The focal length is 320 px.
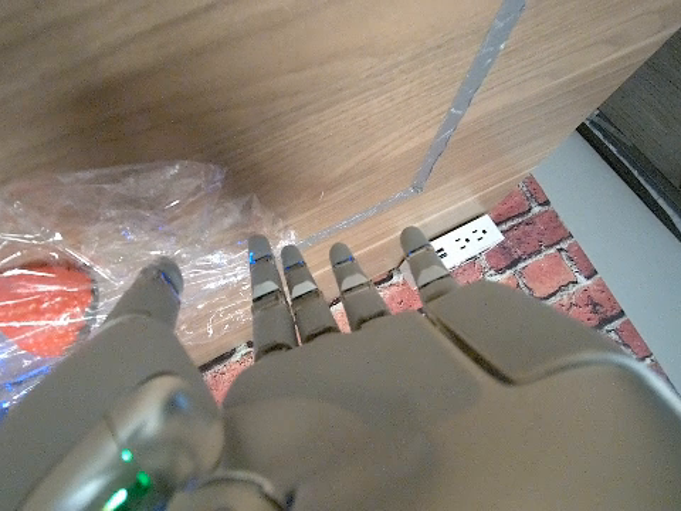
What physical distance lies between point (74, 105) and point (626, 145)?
182.3cm

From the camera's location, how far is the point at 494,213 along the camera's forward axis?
641mm

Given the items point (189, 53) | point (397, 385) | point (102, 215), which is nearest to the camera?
point (397, 385)

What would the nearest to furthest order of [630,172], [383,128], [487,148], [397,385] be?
[397,385]
[383,128]
[487,148]
[630,172]

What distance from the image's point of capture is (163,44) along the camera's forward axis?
0.302ft

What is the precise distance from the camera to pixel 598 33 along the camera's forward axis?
23.6cm

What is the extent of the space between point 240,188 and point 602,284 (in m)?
0.67

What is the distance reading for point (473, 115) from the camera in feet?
0.79

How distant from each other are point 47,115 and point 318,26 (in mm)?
96

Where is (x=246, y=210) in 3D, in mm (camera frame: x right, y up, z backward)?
(-55, 24, -175)

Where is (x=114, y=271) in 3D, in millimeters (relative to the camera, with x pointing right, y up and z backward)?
(-108, -7, -135)

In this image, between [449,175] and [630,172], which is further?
[630,172]

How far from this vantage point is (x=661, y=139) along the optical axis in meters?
1.35

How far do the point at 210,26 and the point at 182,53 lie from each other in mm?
12

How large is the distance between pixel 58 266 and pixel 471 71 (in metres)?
0.23

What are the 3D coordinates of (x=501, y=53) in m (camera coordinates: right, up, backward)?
(0.087, 0.104, -0.197)

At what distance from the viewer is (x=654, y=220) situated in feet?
4.77

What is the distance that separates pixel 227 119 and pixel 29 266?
0.10 meters

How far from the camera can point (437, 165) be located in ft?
0.93

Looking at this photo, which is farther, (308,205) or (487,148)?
(487,148)

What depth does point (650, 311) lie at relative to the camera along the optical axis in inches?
51.86

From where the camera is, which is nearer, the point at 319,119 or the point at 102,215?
the point at 102,215

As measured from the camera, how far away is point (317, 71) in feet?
0.44
